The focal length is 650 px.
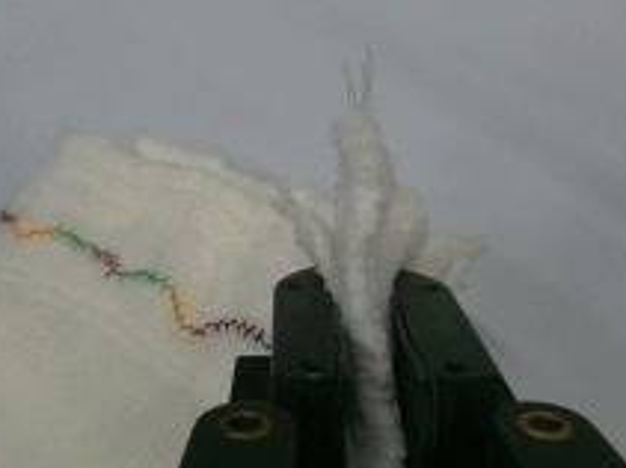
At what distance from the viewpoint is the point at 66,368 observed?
132 mm

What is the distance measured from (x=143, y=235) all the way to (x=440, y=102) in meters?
0.084

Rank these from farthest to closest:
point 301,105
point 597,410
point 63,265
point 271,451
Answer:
point 301,105
point 63,265
point 597,410
point 271,451

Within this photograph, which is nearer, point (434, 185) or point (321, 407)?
point (321, 407)

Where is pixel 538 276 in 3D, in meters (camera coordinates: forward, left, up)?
(0.137, -0.048, -0.009)

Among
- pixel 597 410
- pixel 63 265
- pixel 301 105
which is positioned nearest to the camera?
pixel 597 410

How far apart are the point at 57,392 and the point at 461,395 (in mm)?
88

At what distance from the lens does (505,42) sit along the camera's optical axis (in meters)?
0.180

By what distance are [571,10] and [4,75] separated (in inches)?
7.33

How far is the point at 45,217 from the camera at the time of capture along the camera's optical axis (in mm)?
173

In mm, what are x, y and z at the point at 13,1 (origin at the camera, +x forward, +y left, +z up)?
(258, 118, 92)

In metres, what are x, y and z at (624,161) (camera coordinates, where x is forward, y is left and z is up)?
(0.149, -0.071, 0.016)

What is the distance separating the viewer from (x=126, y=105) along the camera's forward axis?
0.669 ft

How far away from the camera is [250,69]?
19.9 centimetres

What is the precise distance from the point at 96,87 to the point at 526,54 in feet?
0.435

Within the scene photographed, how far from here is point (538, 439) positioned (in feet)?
0.217

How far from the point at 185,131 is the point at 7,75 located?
85 mm

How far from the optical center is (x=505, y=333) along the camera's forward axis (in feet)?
0.430

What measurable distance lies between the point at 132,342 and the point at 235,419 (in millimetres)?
72

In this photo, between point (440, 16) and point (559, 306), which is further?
point (440, 16)

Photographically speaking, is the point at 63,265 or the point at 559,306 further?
the point at 63,265

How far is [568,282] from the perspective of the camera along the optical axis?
13.5cm

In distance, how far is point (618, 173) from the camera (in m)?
0.147
